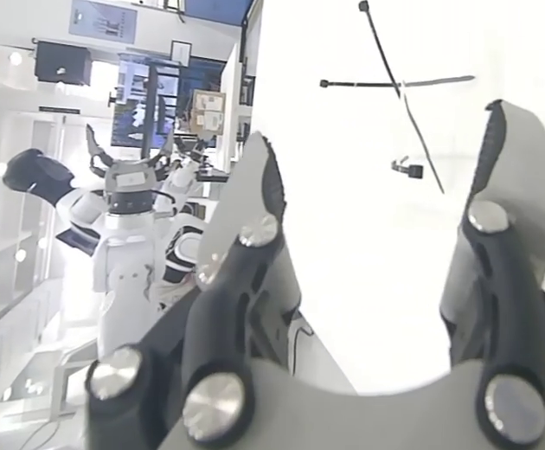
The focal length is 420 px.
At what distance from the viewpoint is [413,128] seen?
20.9 cm

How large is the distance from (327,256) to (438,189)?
177 mm

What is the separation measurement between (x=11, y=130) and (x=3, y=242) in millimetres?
1799

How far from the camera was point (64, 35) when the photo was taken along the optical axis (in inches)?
211.53

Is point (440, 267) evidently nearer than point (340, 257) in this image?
Yes

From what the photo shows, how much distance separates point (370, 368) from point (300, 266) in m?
0.185

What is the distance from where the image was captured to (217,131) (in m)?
2.231

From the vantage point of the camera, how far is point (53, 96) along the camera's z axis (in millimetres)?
6780

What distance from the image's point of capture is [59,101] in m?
6.809

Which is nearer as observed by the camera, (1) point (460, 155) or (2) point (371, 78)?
(1) point (460, 155)

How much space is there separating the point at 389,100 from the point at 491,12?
10.2 centimetres

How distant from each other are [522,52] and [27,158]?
7.008ft

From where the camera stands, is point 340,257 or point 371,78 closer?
point 371,78

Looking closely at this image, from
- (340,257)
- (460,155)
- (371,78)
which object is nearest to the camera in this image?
(460,155)

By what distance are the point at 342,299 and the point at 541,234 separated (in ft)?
0.832

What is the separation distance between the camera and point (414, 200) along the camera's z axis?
21.1 centimetres

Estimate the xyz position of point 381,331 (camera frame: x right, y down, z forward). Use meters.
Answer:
(0.072, 0.065, 0.252)

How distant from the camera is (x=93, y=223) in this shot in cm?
187.4

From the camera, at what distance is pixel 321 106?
39.1 cm

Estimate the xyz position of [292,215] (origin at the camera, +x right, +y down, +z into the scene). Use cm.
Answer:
(3.2, -1.6, 48.5)

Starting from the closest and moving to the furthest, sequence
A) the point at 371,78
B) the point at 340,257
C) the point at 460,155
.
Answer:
1. the point at 460,155
2. the point at 371,78
3. the point at 340,257

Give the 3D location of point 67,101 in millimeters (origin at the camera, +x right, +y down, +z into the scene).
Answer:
(-3043, -2013, 6821)

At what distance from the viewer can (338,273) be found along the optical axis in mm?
330
